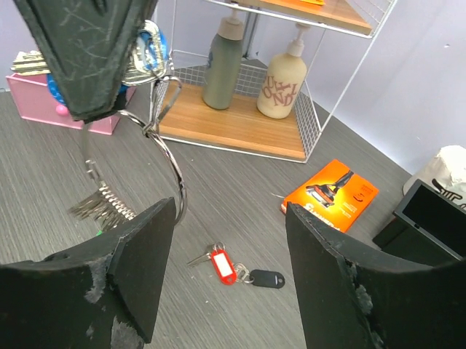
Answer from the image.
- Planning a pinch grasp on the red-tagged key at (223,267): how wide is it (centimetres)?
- 2.2 cm
